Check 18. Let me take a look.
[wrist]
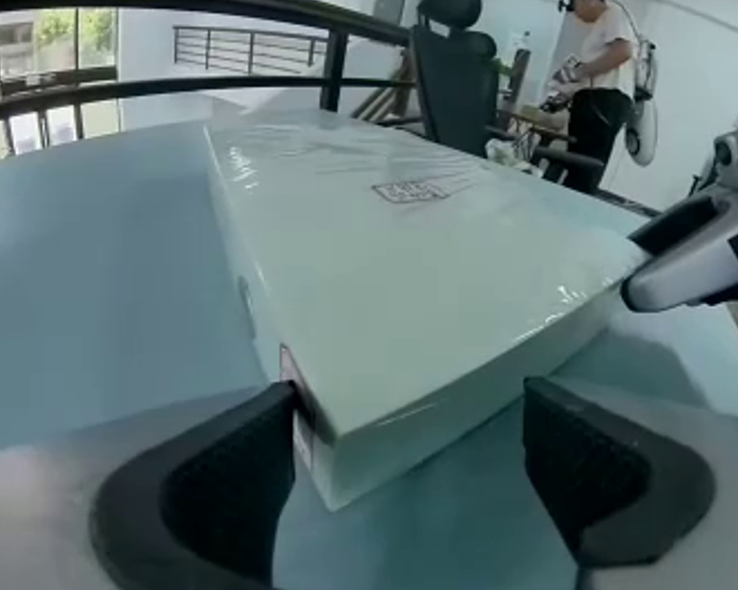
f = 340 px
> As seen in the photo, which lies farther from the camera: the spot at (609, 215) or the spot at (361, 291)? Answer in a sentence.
The spot at (609, 215) is the more distant one.
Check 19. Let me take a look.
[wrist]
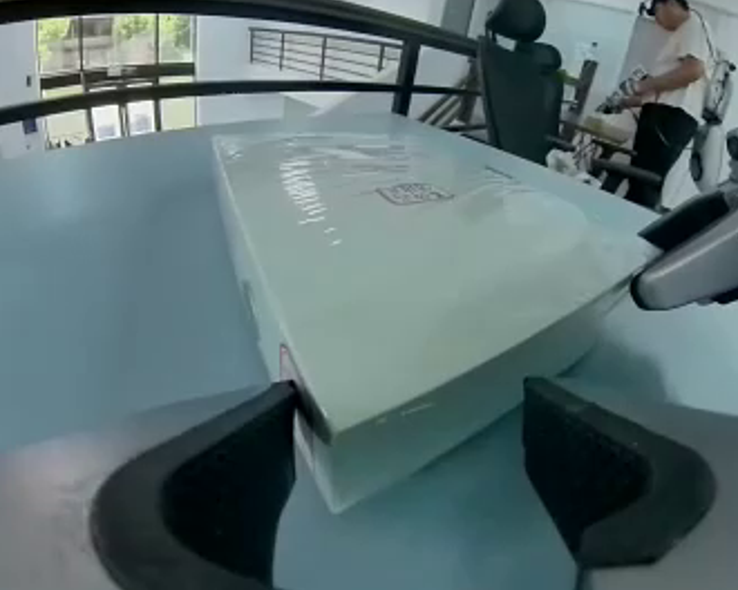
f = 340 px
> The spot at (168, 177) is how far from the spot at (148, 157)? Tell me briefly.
84 mm or so.
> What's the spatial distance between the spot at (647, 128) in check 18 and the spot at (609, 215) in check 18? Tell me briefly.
Roughly 1577 mm in a straight line.
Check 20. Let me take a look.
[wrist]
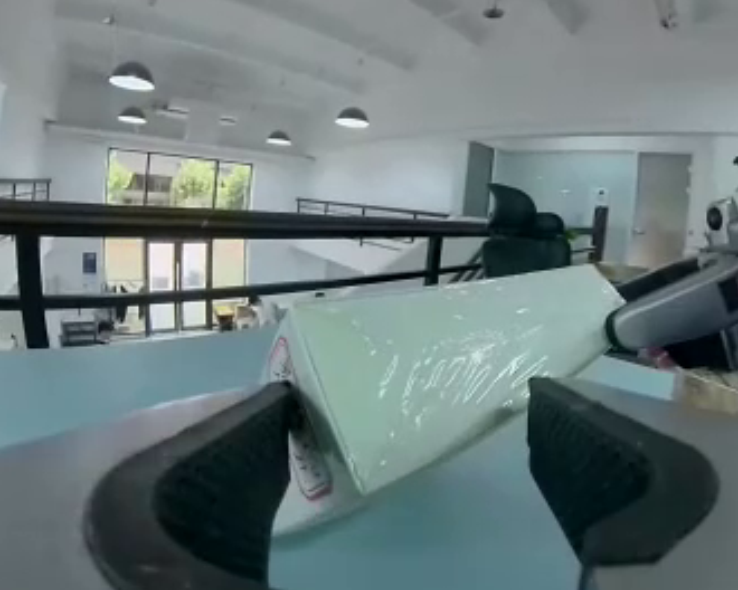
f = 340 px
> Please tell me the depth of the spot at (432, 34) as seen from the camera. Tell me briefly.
About 3955 mm.
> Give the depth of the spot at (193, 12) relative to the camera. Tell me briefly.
Estimated at 3402 mm.
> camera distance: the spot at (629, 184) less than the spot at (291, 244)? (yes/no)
yes
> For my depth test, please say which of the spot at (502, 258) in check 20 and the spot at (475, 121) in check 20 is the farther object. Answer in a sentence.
The spot at (475, 121) in check 20 is the farther one.
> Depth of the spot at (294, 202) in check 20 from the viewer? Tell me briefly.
7453 mm from the camera.
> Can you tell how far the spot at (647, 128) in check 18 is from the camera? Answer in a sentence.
The camera is 1296 mm from the spot at (647, 128) in check 18.
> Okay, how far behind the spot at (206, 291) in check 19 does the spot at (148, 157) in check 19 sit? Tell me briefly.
Approximately 160 mm.
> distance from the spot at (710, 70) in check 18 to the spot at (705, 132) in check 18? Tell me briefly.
646 mm or so.
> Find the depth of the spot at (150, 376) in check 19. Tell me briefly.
Roughly 184 mm.
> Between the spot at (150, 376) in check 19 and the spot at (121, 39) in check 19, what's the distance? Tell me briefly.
8080 mm
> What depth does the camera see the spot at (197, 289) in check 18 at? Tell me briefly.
About 223 mm.
